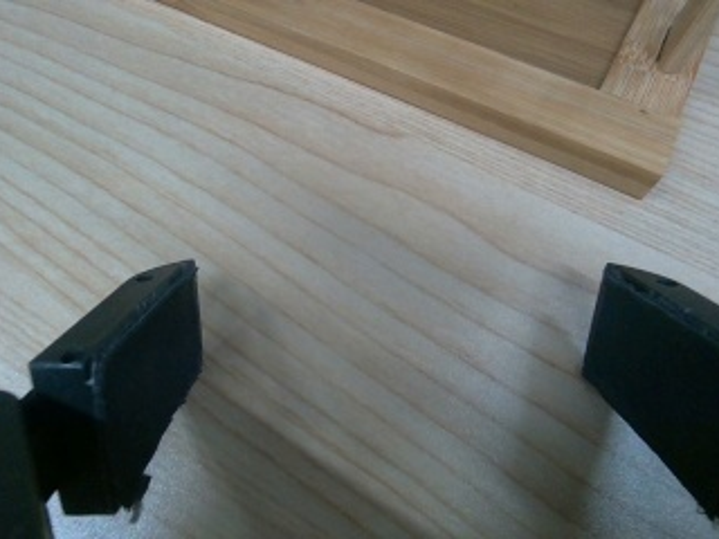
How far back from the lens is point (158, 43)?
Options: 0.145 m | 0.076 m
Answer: 0.145 m
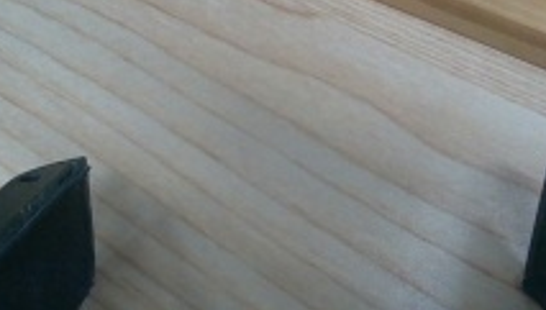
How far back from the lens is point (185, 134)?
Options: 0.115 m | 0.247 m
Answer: 0.115 m
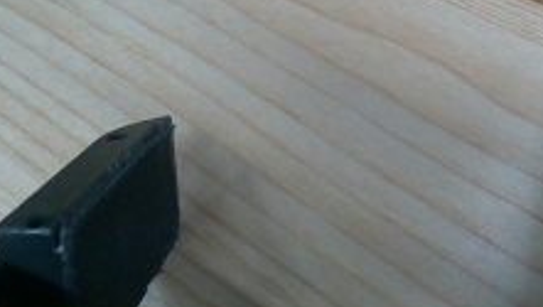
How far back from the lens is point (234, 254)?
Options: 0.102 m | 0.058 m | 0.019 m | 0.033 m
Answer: 0.102 m
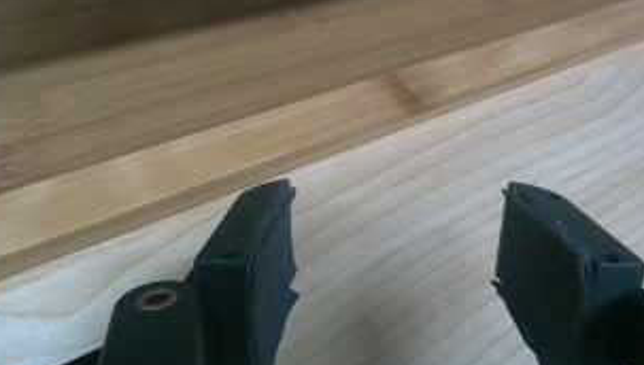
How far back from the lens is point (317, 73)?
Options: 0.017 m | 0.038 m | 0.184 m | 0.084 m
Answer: 0.184 m
